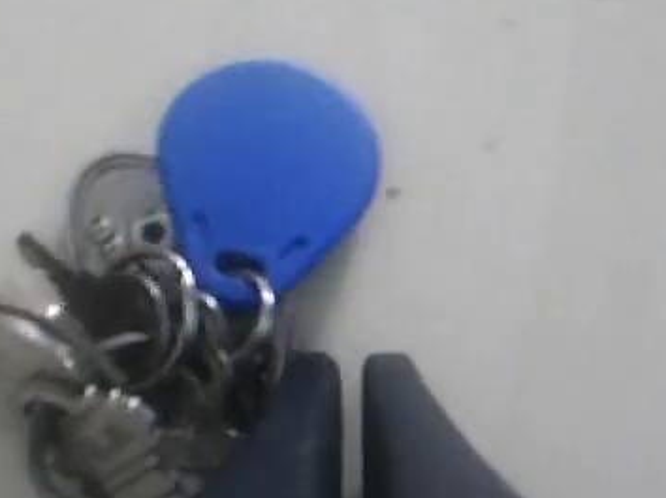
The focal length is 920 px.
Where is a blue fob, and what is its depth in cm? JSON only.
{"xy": [269, 156], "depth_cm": 12.8}
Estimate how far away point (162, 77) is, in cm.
14.4
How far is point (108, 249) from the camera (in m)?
0.134
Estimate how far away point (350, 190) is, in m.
0.128
